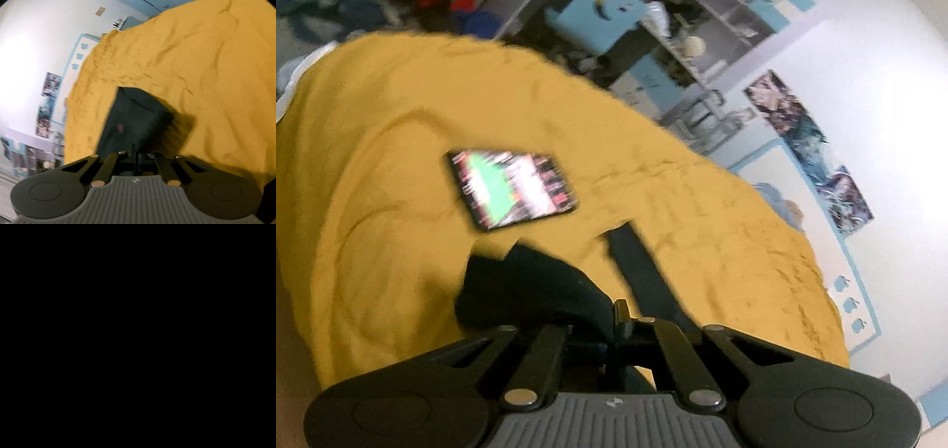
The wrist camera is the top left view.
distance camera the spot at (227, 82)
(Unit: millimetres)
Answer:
93 mm.
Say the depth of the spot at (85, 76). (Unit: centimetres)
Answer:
133.4 cm.
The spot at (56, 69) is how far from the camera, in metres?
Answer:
1.620 m.
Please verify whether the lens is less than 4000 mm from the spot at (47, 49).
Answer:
Yes.
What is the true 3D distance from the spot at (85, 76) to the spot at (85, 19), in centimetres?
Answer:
101.3 cm.
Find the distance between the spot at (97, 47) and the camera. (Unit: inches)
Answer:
49.7 in.
